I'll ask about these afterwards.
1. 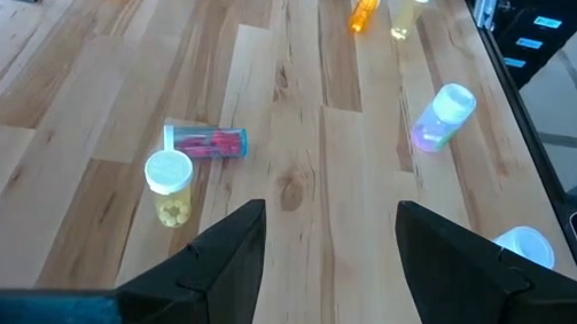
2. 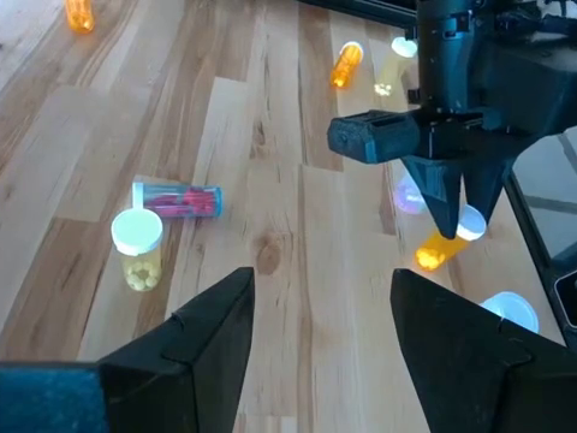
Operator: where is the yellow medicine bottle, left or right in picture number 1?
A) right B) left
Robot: B
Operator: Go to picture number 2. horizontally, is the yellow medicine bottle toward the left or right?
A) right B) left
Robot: B
